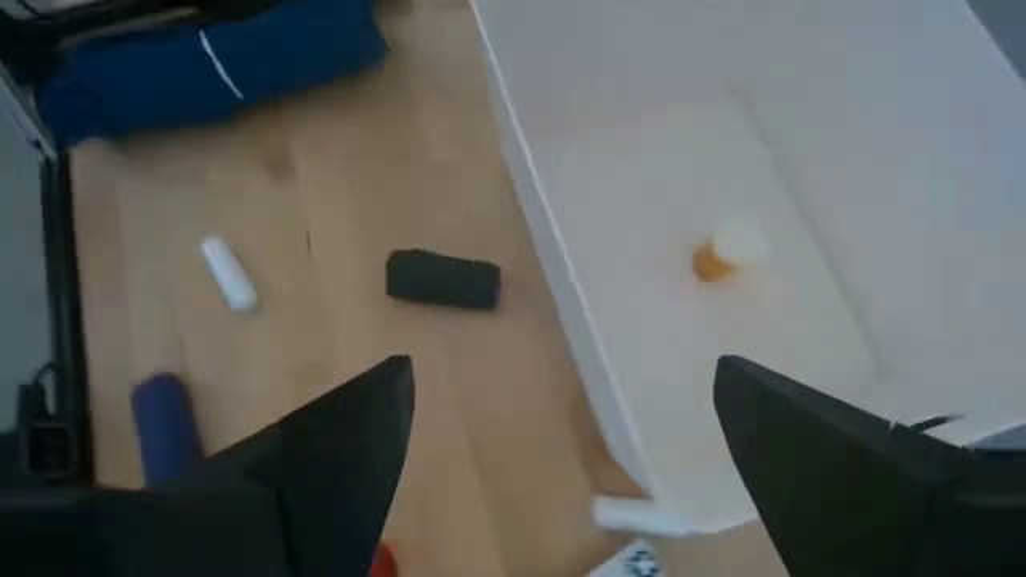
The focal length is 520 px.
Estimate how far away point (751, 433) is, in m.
0.09
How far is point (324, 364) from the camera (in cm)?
48.3
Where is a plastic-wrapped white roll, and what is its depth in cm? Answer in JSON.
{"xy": [222, 263], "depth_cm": 48.9}
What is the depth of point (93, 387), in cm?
47.9
